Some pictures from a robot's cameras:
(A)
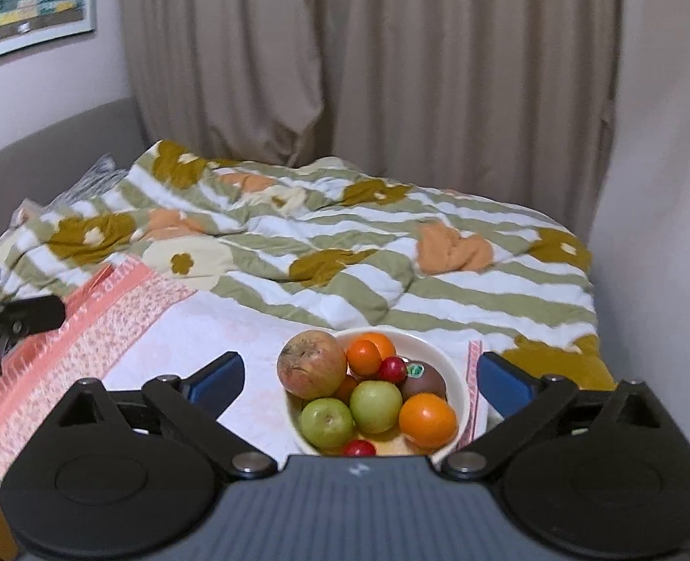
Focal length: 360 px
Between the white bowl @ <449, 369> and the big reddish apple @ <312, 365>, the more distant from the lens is the white bowl.
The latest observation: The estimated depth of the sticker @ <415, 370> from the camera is 15.0 inches.
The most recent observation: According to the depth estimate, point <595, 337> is 25.0 inches from the camera.
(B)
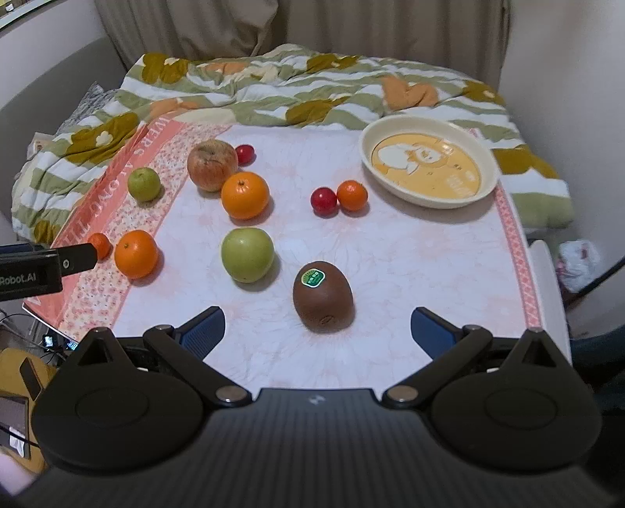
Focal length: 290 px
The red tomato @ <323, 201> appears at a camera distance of 13.1 inches.
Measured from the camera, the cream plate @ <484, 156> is 14.3 inches away.
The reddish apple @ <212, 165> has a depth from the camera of 13.6 inches.
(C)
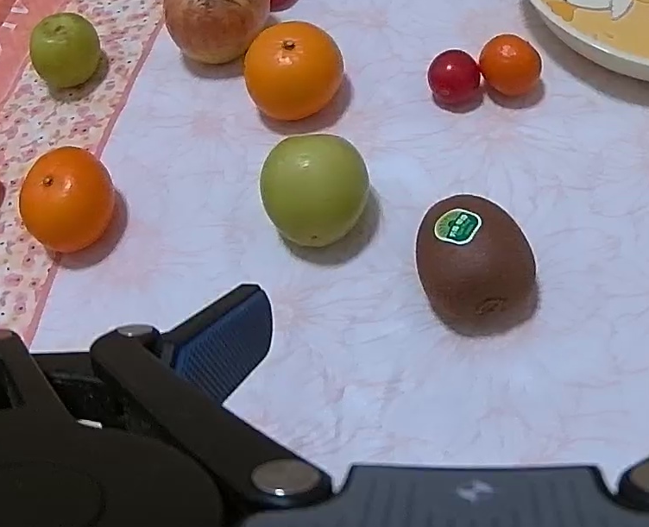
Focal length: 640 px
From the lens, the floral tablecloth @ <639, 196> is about 12.5 inches away.
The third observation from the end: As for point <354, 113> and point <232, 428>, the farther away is point <354, 113>.
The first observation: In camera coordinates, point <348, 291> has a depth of 30.9 inches.
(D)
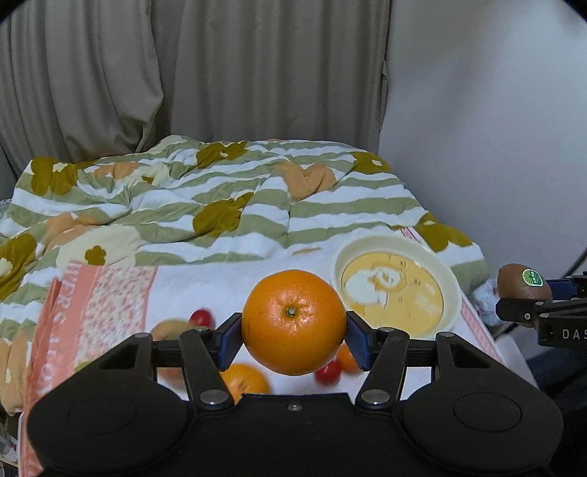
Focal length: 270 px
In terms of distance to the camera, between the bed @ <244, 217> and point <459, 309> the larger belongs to the bed @ <244, 217>.
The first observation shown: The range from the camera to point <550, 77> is 40.4 inches.
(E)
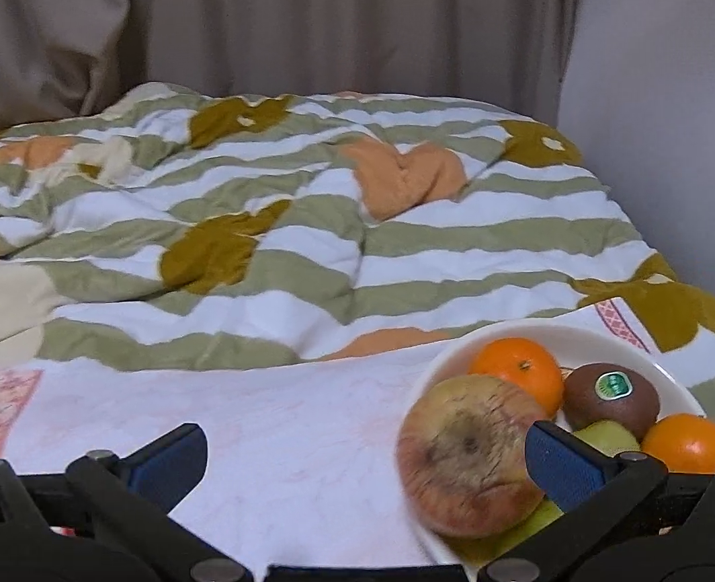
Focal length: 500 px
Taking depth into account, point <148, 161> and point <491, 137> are 26.9 inches apart.
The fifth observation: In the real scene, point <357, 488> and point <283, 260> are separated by 15.6 inches, point to point.
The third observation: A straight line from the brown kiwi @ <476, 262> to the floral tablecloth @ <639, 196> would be 4.6 inches long.
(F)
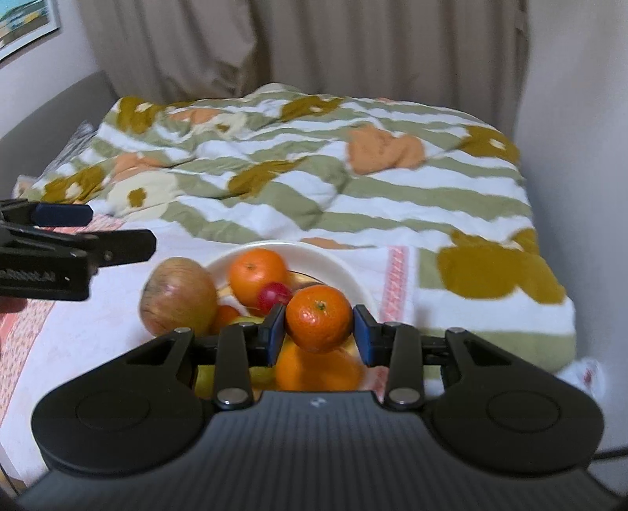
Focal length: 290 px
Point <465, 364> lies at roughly 2.6 inches from the camera.
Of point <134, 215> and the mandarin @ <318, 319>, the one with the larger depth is point <134, 215>.
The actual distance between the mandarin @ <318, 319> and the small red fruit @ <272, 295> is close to 4.0 inches.
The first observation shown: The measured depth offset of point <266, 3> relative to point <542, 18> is 7.1 inches.
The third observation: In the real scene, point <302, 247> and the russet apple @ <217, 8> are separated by 6.2 inches, point to point.
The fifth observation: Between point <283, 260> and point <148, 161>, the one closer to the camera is point <283, 260>.
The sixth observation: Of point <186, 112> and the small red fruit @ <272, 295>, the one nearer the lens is the small red fruit @ <272, 295>.
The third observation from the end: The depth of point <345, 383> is 11.3 inches.
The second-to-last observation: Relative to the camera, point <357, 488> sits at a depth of 10.3 inches.
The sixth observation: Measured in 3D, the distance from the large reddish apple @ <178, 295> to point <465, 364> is 7.7 inches.
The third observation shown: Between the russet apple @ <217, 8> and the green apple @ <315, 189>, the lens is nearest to the green apple.
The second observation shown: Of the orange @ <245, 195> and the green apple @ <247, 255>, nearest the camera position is the green apple.
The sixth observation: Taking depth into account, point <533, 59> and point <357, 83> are 30.4 inches apart.
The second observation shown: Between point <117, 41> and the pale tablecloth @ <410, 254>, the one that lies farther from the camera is point <117, 41>.
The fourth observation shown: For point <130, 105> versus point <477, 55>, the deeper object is point <130, 105>.
